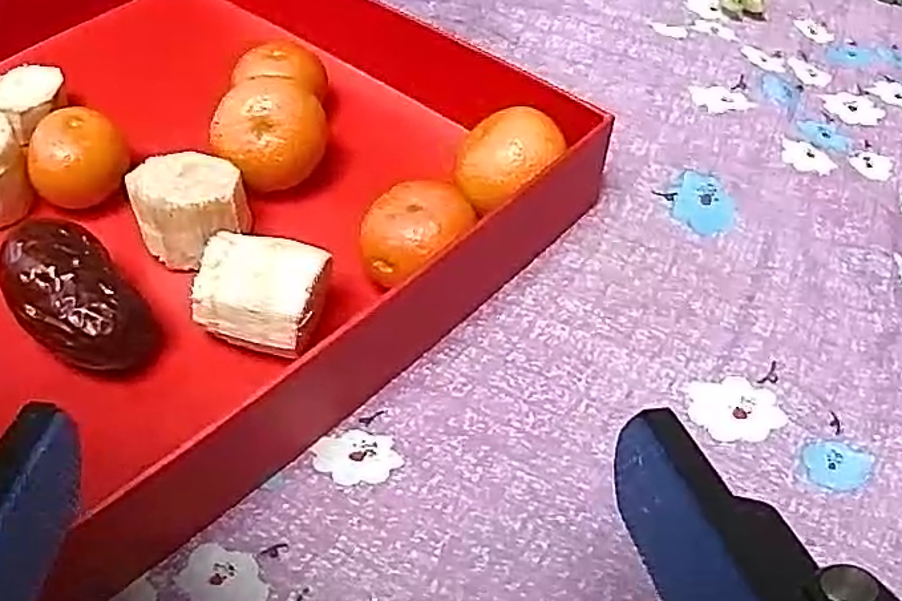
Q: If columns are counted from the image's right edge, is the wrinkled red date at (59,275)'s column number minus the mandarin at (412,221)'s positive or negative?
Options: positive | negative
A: positive
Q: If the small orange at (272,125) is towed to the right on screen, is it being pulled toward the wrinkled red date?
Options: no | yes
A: no
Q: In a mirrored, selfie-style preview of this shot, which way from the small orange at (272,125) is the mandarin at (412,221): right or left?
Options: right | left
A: left
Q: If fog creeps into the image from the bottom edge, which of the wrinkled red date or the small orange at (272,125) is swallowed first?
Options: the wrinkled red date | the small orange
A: the wrinkled red date
